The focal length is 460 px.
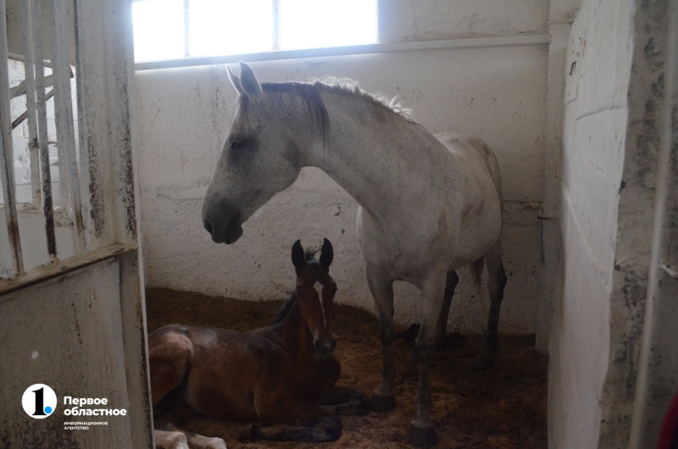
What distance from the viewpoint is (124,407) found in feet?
4.28

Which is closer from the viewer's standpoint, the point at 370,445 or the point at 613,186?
the point at 613,186

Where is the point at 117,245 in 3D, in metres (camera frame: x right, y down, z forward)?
(-0.63, 0.06, 1.29)

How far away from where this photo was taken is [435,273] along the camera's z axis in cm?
228

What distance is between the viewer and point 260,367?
236 cm

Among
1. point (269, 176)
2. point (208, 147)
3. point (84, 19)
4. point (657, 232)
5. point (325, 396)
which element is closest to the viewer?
point (657, 232)

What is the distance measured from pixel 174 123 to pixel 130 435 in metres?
3.28

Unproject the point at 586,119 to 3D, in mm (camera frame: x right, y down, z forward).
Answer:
(809, -344, 1488)

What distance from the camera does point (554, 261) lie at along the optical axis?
293cm

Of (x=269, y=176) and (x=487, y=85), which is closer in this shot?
(x=269, y=176)

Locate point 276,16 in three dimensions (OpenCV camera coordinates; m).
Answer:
(-0.52, -1.72, 3.77)

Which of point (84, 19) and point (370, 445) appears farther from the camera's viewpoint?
point (370, 445)

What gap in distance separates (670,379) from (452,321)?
2.78 metres

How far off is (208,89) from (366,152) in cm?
234

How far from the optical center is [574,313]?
1426 millimetres

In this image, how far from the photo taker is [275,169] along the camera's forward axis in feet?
6.78

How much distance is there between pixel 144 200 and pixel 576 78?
3.72 metres

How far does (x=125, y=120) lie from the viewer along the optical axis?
127 cm

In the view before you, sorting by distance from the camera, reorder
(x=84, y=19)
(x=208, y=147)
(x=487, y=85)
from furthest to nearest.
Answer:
(x=208, y=147) → (x=487, y=85) → (x=84, y=19)

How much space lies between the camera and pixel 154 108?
163 inches

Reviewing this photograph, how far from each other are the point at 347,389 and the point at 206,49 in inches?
125

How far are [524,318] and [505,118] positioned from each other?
4.88 ft

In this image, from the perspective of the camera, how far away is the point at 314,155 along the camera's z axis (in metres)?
2.13
